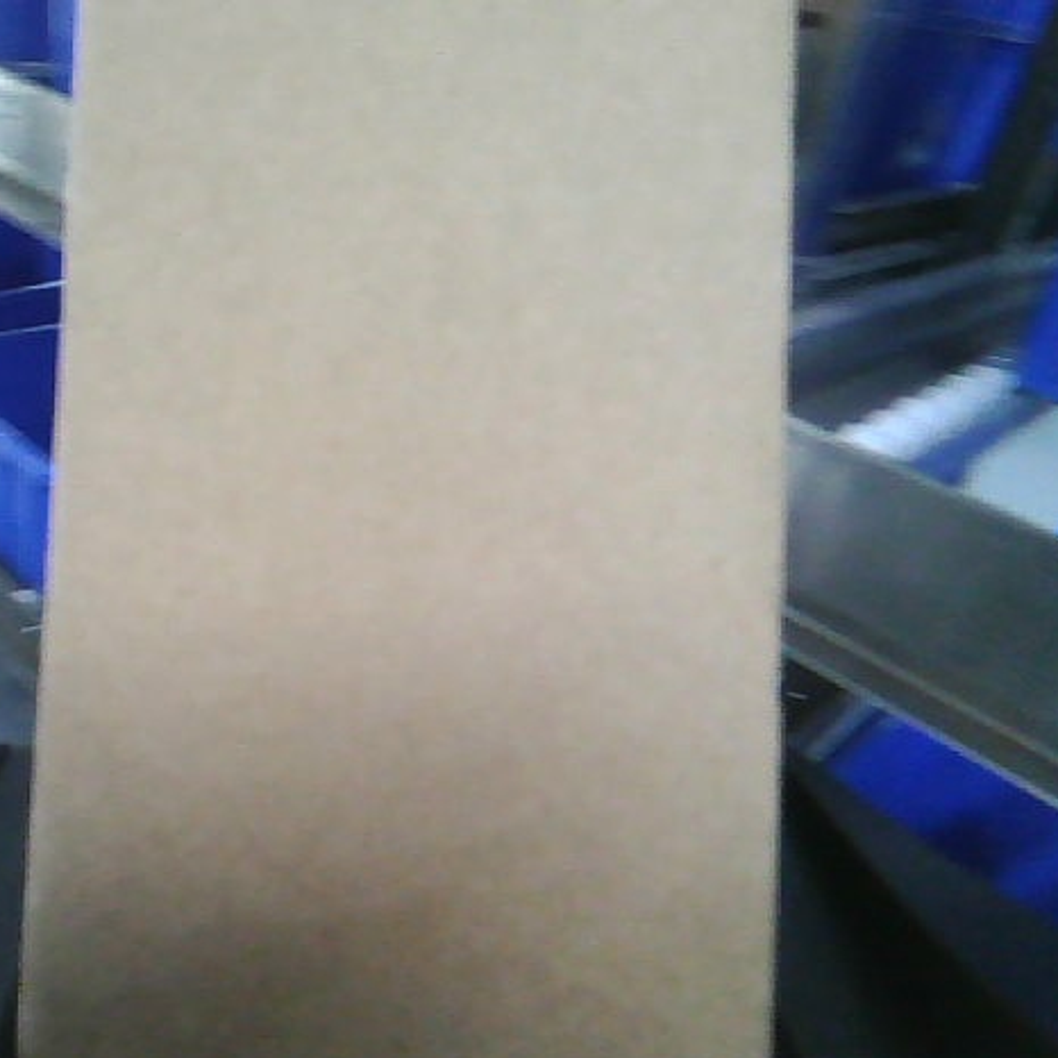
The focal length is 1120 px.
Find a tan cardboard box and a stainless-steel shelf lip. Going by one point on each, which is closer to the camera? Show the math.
Tan cardboard box: pixel (409, 523), depth ≈ 7.5 cm
Stainless-steel shelf lip: pixel (943, 600), depth ≈ 45.8 cm
Compare the depths: 7.5 < 45.8
Closer to the camera: tan cardboard box
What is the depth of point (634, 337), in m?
0.076
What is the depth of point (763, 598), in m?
0.080
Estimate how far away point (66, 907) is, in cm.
7.6
